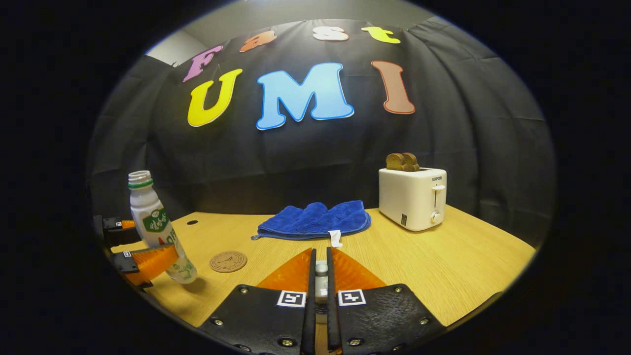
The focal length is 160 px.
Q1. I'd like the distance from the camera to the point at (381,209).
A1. ~50.2 cm

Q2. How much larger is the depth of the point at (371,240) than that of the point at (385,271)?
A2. ~12.5 cm

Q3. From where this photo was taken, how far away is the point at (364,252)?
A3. ~28.4 cm

